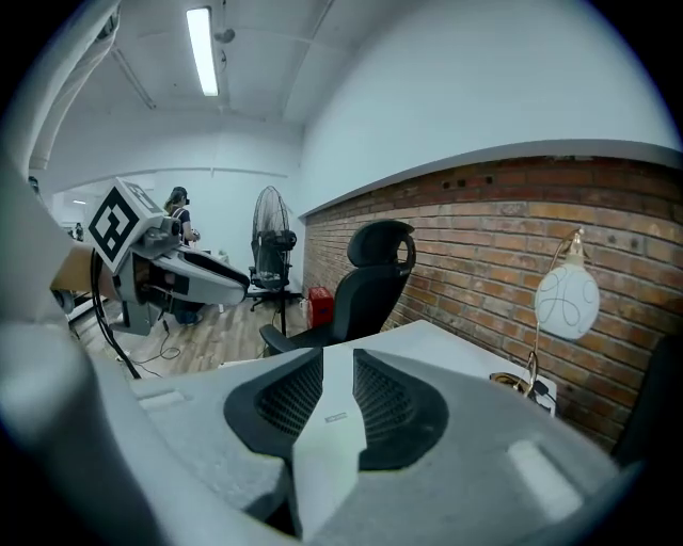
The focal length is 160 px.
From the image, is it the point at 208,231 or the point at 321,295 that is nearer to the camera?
the point at 321,295

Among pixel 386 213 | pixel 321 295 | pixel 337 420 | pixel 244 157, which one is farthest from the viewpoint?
pixel 244 157

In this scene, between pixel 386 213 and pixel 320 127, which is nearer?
pixel 386 213

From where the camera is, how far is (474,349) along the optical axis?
44.5 centimetres

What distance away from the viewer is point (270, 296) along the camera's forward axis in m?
2.532

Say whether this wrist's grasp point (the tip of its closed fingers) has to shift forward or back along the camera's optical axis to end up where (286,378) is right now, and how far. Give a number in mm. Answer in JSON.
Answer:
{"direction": "back", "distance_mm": 36}

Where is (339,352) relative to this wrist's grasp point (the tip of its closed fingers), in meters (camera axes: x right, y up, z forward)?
(0.011, -0.196, 0.350)

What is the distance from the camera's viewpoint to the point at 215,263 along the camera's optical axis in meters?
0.186

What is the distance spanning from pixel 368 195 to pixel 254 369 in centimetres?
121.1

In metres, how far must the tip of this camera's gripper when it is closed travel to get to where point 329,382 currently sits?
0.320

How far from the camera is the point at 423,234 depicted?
727 mm

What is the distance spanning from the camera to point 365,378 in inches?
3.55

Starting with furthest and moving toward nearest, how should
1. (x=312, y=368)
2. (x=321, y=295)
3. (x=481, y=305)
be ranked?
1. (x=321, y=295)
2. (x=481, y=305)
3. (x=312, y=368)

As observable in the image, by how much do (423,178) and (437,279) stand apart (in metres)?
0.503

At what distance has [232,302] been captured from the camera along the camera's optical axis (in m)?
0.156

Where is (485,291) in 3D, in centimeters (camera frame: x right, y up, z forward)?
(53.8, -8.2, 47.5)

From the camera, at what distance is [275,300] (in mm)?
2564

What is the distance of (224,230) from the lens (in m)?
2.185

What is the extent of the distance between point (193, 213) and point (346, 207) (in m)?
2.348

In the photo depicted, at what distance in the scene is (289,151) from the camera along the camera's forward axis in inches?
91.67

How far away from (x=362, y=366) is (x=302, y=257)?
2736mm

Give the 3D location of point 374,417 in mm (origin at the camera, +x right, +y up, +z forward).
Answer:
(22, -92, 79)

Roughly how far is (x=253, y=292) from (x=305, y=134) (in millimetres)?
2794

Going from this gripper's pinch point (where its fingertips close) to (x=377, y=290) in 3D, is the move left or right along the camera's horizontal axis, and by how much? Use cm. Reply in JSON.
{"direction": "right", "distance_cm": 13.5}

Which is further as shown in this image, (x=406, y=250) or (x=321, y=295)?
(x=321, y=295)

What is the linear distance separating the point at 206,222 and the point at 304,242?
63.47 inches

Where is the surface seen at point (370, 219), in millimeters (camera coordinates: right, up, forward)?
(224, 351, 1090)
